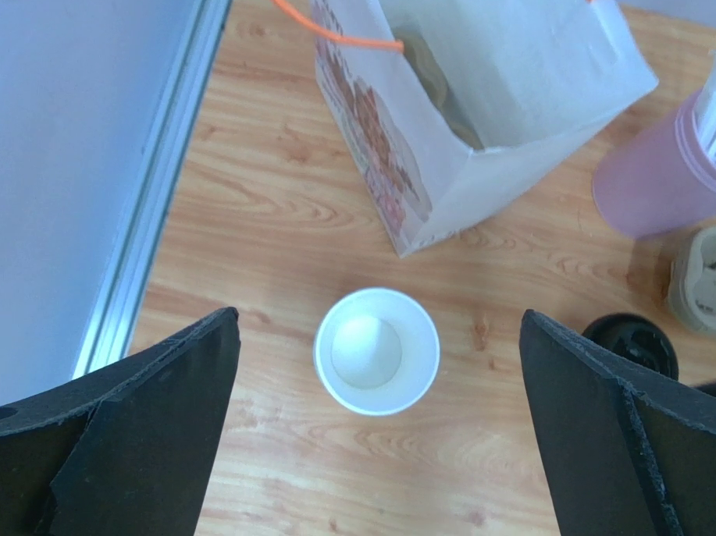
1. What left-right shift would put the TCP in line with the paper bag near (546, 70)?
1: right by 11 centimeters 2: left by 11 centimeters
1
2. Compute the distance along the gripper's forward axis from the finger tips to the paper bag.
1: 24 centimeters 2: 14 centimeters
1
